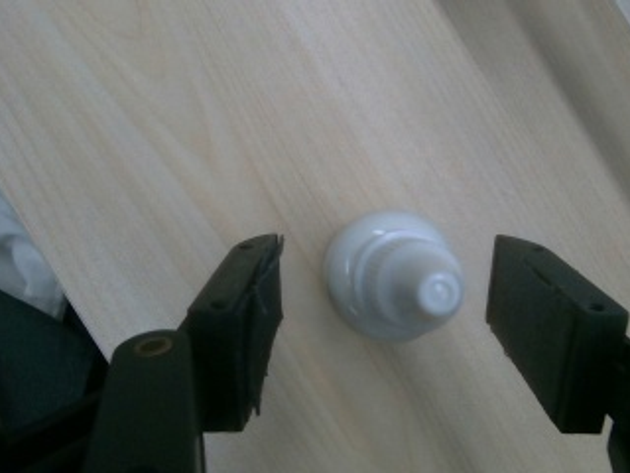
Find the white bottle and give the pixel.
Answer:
(396,276)

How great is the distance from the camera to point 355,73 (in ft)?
0.476

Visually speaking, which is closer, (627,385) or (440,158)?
(627,385)

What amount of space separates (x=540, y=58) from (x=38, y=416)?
0.272m

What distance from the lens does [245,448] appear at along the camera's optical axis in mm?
142

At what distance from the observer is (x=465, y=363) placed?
14.4 centimetres

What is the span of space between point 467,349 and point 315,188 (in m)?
0.076

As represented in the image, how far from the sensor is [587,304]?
0.067 meters

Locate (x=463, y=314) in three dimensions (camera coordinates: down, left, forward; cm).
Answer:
(2.7, -5.1, 14.4)

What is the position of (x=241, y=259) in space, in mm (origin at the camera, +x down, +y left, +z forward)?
(5, 15, 90)

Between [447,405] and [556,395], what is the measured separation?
78mm

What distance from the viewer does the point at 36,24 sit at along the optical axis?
0.144m

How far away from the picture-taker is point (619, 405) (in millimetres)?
65

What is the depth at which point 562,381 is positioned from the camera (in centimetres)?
7.0

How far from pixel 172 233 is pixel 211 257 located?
15 millimetres

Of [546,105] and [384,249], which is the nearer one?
[384,249]

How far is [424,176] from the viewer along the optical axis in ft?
0.475

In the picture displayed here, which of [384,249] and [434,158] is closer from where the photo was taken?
[384,249]
